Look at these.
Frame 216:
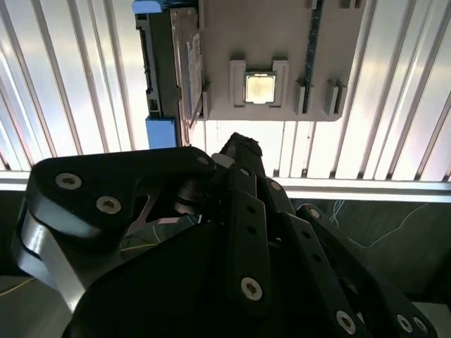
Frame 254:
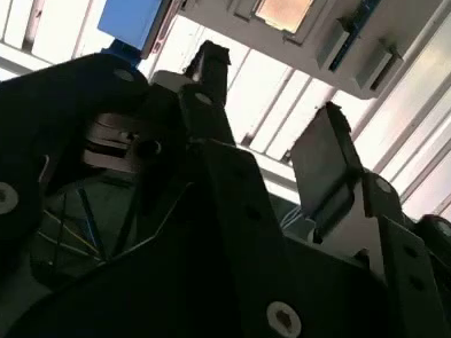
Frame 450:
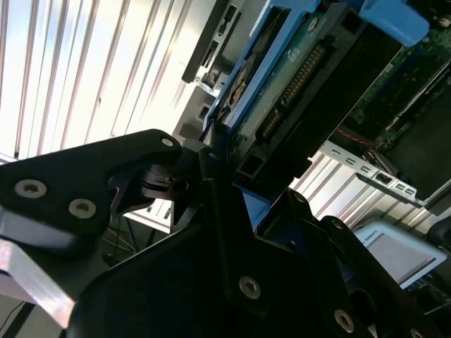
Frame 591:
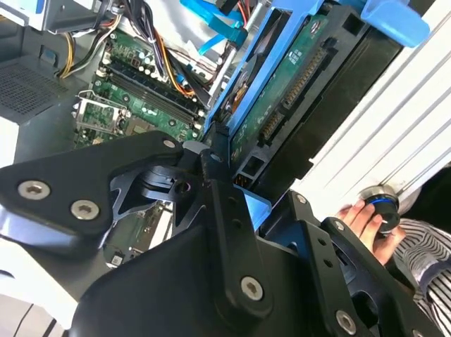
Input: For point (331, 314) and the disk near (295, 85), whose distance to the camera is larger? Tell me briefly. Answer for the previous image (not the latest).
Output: I think the disk near (295, 85).
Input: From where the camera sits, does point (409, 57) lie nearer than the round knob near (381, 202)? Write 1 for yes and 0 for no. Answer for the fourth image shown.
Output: 1
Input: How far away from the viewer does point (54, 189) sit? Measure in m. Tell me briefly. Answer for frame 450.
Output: Estimated at 0.071 m.
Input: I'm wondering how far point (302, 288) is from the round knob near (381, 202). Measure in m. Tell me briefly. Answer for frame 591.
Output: Close to 0.448 m.
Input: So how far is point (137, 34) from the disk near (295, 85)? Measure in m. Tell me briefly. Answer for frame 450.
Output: My estimate is 0.390 m.
